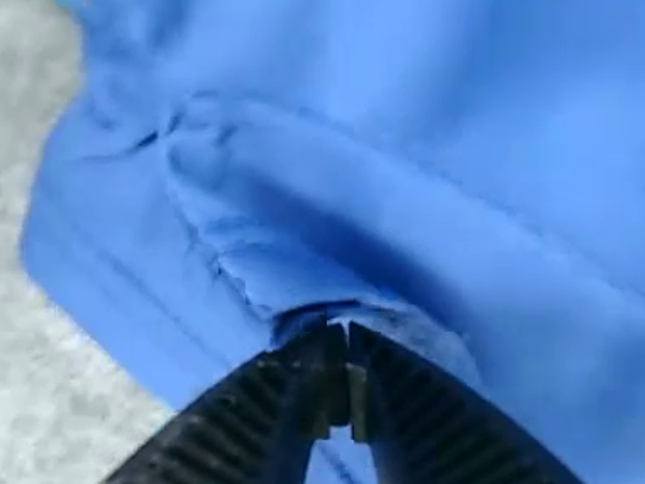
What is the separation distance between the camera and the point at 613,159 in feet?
0.387

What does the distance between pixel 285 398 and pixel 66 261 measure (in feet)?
0.184

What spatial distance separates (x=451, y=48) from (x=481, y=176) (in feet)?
0.071

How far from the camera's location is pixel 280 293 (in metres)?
0.132

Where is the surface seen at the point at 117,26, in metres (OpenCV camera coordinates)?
(-0.030, -0.032, 0.119)

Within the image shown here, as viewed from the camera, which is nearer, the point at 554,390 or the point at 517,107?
the point at 517,107

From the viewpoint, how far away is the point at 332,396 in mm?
123

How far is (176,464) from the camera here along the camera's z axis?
98 millimetres

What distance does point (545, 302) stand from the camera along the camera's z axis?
0.430 feet

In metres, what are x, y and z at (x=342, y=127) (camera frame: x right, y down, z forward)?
(0.003, -0.018, 0.122)

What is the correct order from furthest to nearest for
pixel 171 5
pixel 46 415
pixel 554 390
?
pixel 46 415 → pixel 554 390 → pixel 171 5

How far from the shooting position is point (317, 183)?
0.128 metres

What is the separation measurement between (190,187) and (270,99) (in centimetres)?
2.2

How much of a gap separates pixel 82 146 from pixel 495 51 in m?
0.070

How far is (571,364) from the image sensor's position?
0.447 feet

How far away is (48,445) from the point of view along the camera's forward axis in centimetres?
17.5

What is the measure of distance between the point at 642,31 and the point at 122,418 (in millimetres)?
127

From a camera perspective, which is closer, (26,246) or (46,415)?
(26,246)

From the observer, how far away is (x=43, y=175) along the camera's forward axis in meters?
0.139

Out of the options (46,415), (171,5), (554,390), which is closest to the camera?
(171,5)

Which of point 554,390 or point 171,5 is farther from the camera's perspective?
point 554,390

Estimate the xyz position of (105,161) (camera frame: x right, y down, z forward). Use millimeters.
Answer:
(-36, -13, 133)
